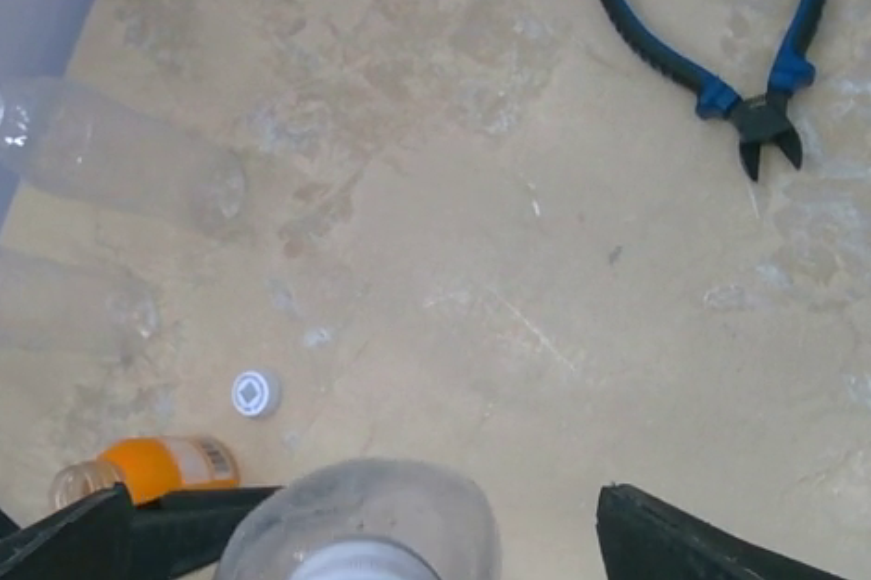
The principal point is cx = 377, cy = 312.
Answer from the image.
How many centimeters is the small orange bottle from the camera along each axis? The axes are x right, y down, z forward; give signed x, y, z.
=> (-13.0, 9.3, 47.9)
